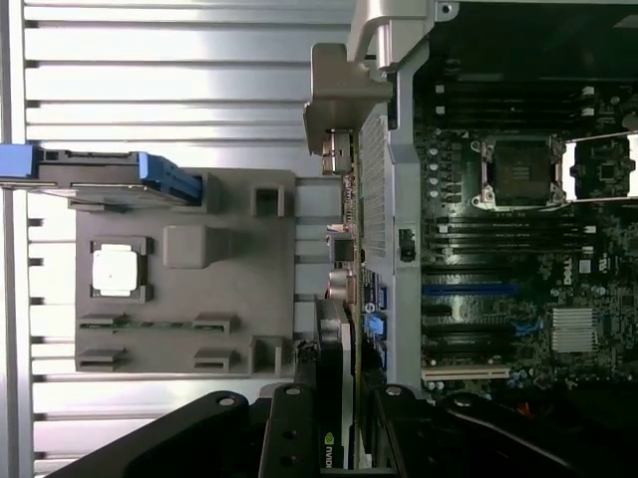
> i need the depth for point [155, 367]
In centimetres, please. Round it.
39 cm
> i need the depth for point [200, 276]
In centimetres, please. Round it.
40 cm
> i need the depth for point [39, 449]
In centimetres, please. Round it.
40 cm
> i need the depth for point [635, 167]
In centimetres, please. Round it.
35 cm
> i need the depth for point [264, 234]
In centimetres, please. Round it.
40 cm
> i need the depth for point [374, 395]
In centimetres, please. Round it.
11 cm
